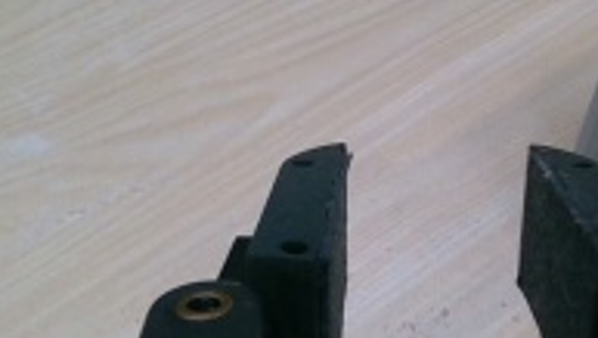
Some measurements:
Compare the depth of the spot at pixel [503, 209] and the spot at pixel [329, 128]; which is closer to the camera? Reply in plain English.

Of the two, the spot at pixel [503, 209] and the spot at pixel [329, 128], the one nearest the camera is the spot at pixel [503, 209].

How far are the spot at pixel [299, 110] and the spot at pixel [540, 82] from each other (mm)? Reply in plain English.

Between the spot at pixel [299, 110] and the spot at pixel [540, 82], the distance is 100 millimetres.

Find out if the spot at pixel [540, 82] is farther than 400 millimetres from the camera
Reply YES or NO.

NO

